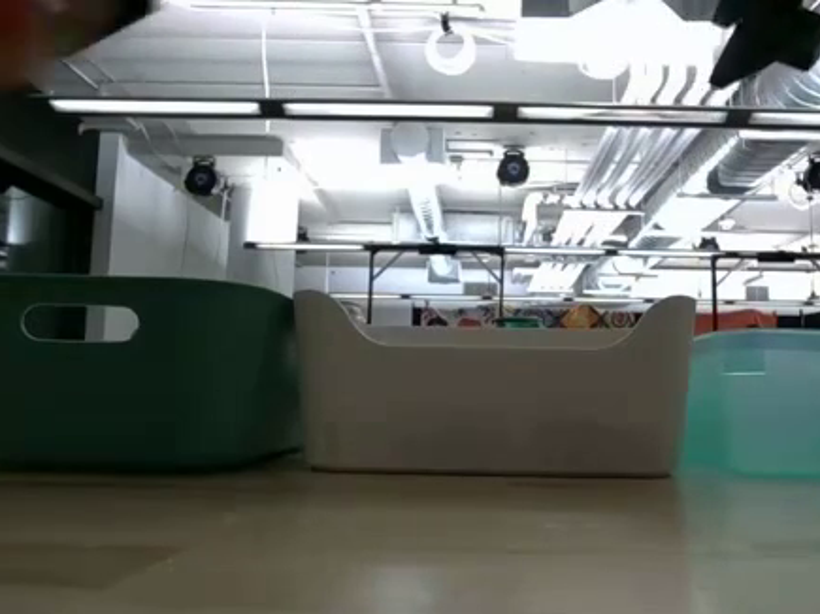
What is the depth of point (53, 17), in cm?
29.2
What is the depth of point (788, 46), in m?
0.392
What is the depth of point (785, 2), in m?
0.398
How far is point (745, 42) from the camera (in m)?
0.391
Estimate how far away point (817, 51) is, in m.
0.422
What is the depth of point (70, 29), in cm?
29.3
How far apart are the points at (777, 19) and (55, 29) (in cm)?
40.8
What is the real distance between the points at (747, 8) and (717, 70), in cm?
5.5
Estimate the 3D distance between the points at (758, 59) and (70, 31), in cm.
38.2
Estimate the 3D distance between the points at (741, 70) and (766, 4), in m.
0.052
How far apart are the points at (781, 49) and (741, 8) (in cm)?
7.3
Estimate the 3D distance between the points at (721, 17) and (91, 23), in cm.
32.2
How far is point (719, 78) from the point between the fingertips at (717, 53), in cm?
2.4
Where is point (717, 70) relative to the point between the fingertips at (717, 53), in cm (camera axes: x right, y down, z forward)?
0.9, 0.0, 2.3
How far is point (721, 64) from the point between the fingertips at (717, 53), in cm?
2.6
